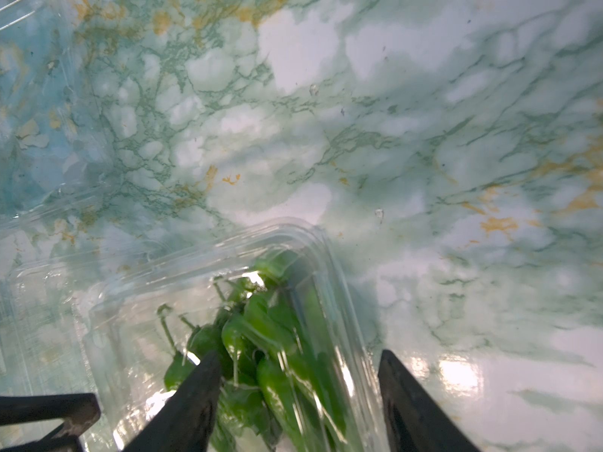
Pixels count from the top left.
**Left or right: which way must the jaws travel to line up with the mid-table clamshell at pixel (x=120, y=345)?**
left

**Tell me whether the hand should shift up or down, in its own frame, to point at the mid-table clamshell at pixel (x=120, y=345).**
down

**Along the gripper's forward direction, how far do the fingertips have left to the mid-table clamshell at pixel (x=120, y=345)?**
approximately 84 mm

